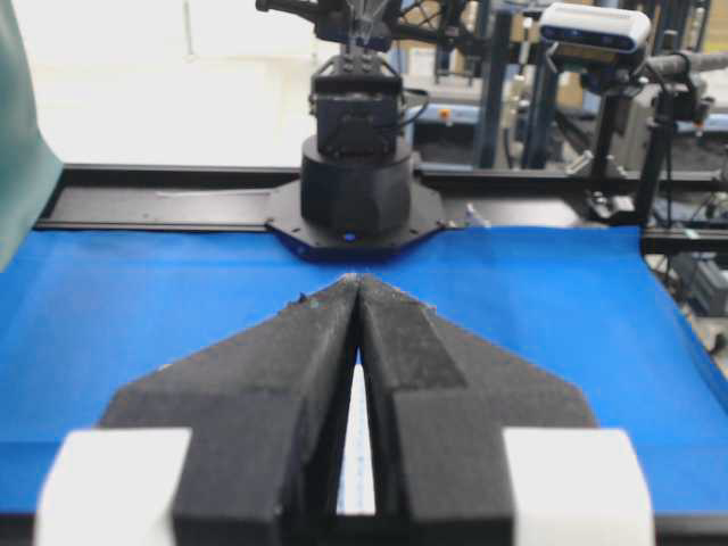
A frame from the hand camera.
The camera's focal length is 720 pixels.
1. Tell me the distance from the camera to the blue table covering @ x=137, y=296. (Unit: inches) Digits only.
29.0
2. Now find how far the blue table covering @ x=137, y=296 is from the surface at x=650, y=184. (Unit: inches) Digits only.
23.5
3. Compute the norm of the vector from the surface at x=563, y=178 to the surface at x=435, y=245. (Unit: inches) Digits only.
10.2
4. Say whether the surface at x=261, y=198 sits closer to the lens than the surface at x=118, y=378 does. (Y/N)
N.
